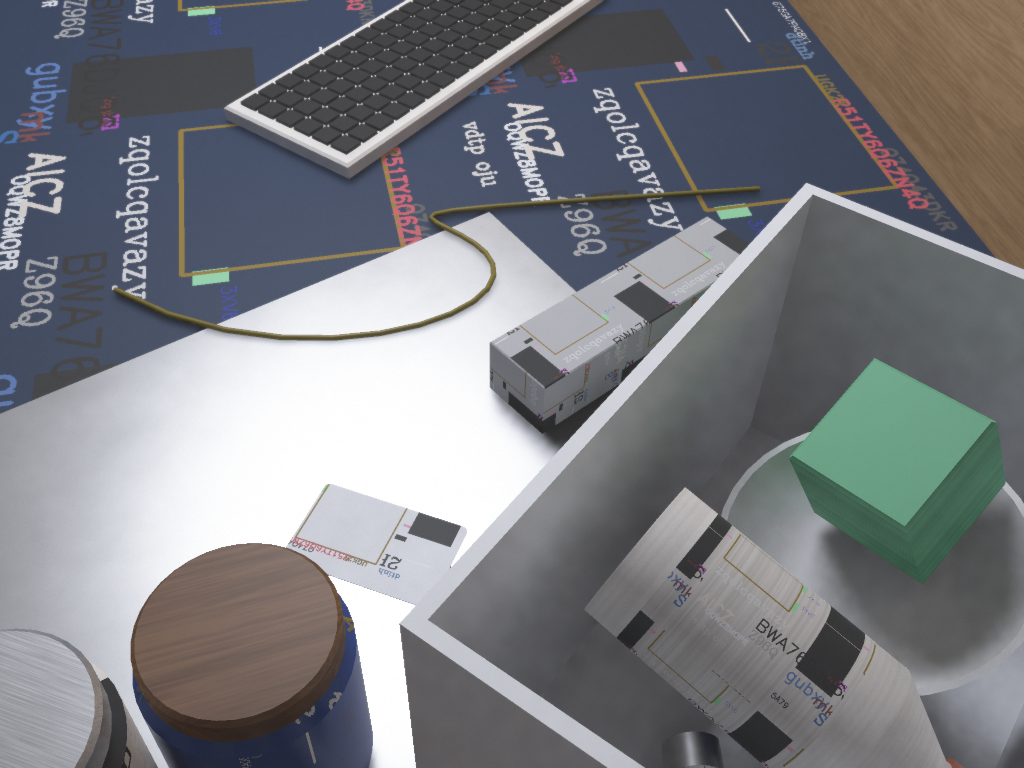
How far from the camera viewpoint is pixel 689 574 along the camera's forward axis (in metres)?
0.361

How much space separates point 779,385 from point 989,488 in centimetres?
17.8

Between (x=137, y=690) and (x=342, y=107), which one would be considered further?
(x=342, y=107)

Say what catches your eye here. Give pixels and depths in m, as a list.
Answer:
- keyboard (396, 76): 0.865 m

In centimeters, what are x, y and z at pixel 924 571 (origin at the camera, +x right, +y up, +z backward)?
(16.3, -7.4, -42.4)

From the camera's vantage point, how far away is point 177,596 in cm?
42.0

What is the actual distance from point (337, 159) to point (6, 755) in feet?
1.771

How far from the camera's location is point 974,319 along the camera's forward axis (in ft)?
1.623

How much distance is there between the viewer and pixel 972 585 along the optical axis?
0.437m

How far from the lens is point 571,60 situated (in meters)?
0.919

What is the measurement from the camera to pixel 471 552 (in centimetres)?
36.5

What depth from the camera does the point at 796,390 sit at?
1.935 ft

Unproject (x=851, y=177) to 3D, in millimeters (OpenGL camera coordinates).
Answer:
(256, 156, -808)

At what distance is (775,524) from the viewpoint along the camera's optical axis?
0.469 meters

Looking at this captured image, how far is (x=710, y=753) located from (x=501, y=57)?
0.616 metres

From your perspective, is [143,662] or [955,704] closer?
[143,662]

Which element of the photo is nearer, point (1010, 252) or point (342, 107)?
point (342, 107)

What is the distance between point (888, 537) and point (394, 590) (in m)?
0.252
